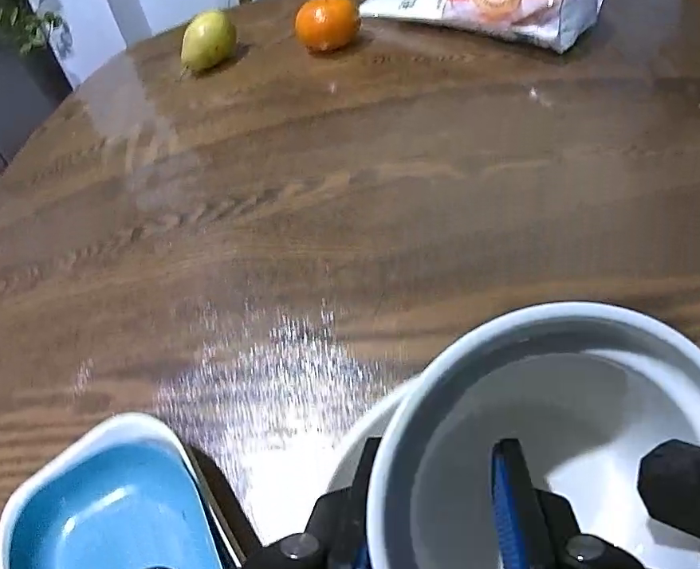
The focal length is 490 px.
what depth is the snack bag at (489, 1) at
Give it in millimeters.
365
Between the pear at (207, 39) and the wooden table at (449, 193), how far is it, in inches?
12.3
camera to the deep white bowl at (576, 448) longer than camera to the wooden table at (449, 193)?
No.
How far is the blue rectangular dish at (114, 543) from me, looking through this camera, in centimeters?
19.6
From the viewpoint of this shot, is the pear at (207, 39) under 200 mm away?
No.
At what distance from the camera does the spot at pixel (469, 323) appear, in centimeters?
23.7
